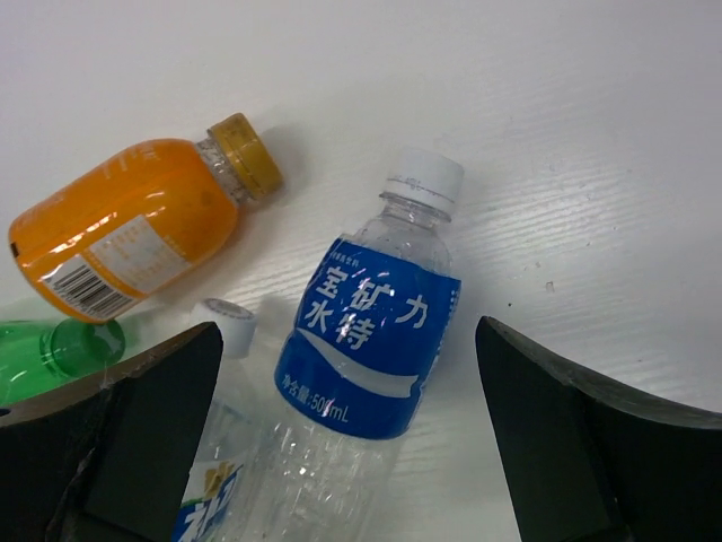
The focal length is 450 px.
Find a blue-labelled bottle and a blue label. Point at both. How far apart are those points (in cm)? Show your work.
Blue-labelled bottle: pixel (377, 307), depth ~ 16.5 cm
Blue label: pixel (362, 347), depth ~ 16.4 cm
Difference in the image plane ~ 1.5 cm
Depth difference = 16.5 - 16.4 = 0.1 cm
Distance = sqrt(difference in the image plane**2 + depth difference**2) = sqrt(1.5**2 + 0.1**2) = 1.5 cm
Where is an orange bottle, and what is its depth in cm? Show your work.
Pixel: (156, 209)
Edge pixels: (34, 287), (262, 143)
Size in pixels = sqrt((262 - 34)**2 + (287 - 143)**2) = 270 px
Real size ~ 11.7 cm
Depth = focal length * real size / size in pixels = 450 * 11.7 / 270 = 19.5 cm
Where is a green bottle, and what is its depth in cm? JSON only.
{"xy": [43, 355], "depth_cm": 22.3}
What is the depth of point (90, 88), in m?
0.273
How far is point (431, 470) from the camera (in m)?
0.218
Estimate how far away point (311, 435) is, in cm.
23.3
